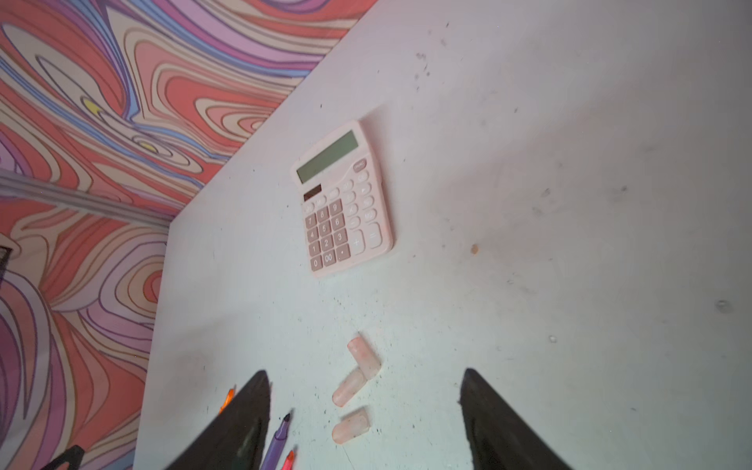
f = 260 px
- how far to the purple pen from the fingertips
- Roughly 10.7 inches.
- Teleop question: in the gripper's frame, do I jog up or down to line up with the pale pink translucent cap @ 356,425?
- Down.
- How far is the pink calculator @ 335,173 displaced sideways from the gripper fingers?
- 1.0 inches to the left.
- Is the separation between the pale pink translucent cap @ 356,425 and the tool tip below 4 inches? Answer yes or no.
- No.
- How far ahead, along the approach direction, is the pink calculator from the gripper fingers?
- Roughly 9.7 inches.
